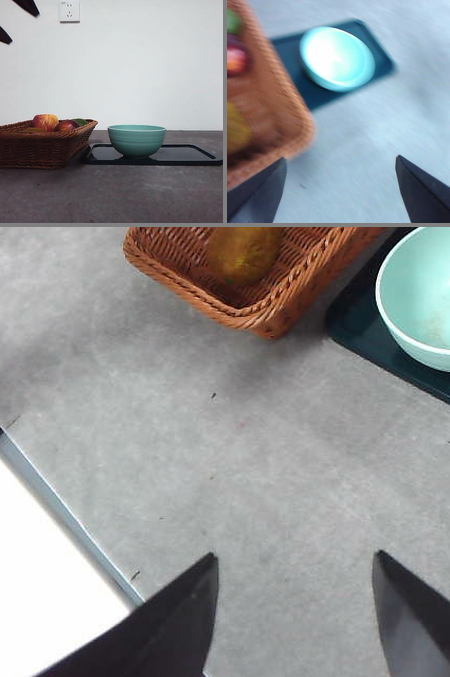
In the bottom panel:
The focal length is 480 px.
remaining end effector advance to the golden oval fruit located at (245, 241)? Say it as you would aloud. Thirty-three centimetres.
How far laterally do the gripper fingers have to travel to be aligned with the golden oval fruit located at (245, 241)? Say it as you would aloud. Left: four centimetres.
